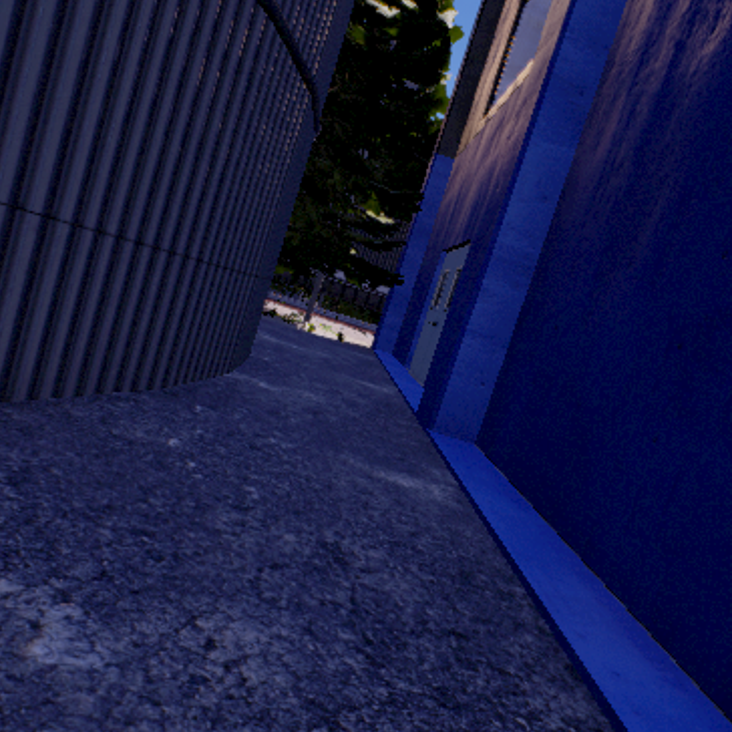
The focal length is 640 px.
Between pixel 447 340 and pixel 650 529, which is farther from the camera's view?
pixel 447 340

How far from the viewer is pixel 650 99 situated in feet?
15.5

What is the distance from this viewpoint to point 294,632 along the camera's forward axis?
2011mm

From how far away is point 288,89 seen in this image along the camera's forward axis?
541 centimetres

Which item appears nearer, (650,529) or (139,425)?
(650,529)

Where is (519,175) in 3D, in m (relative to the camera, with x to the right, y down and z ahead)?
(1.48, -1.81, 6.18)

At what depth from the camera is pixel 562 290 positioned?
531 cm

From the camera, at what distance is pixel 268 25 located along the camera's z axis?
15.1 ft

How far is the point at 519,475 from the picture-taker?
4.94m

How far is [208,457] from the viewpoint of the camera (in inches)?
138

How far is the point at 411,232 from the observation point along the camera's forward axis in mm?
16092

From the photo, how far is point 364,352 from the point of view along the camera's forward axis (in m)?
14.6

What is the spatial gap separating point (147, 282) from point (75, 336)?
66cm

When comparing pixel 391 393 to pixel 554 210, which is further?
pixel 391 393

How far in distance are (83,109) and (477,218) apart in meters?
7.77

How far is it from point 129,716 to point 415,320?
1269cm

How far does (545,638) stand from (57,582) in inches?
71.2

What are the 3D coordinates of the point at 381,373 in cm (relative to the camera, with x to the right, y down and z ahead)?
(27, 14, 1116)

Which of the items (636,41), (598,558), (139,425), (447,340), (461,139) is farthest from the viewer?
(461,139)

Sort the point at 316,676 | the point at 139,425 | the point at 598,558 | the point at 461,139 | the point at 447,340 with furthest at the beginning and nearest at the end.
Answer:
1. the point at 461,139
2. the point at 447,340
3. the point at 139,425
4. the point at 598,558
5. the point at 316,676

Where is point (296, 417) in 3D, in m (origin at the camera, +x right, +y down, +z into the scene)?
(-0.56, 0.43, 5.27)

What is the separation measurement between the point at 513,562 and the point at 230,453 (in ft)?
5.50

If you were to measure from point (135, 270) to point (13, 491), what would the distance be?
77.5 inches
